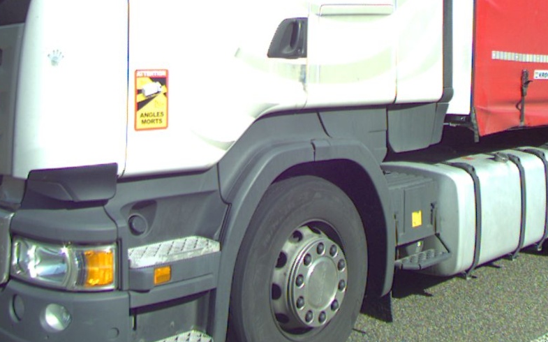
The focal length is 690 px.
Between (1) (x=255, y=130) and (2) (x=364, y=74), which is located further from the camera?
(2) (x=364, y=74)

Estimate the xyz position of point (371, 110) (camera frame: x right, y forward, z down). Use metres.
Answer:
(0.53, 3.85, -0.32)

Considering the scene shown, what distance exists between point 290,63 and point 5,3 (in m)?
1.33

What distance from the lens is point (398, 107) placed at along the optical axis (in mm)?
4074

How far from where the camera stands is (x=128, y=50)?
2708mm

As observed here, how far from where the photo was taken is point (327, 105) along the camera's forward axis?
11.7 ft

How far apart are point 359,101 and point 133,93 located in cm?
142

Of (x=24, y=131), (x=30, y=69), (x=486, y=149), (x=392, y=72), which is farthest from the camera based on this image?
(x=486, y=149)

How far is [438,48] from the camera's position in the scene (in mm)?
4175

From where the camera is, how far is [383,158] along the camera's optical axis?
4.95 meters

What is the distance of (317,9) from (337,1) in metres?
0.13

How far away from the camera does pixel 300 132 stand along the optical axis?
3.49 m

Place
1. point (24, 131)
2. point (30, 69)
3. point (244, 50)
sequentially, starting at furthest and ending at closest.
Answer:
point (244, 50)
point (24, 131)
point (30, 69)

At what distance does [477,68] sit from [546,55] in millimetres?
907

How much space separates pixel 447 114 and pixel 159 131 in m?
2.20

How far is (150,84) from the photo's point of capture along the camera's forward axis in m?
2.77

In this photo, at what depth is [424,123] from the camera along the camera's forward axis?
14.0 feet

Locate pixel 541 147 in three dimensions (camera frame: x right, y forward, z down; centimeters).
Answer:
(199, 545, -19)

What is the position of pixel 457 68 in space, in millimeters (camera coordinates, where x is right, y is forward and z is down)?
(1117, 4347, -611)

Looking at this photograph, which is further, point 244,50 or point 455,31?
point 455,31

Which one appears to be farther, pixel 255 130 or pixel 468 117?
pixel 468 117

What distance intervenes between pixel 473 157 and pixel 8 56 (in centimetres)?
307

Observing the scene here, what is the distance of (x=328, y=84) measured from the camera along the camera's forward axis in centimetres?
352
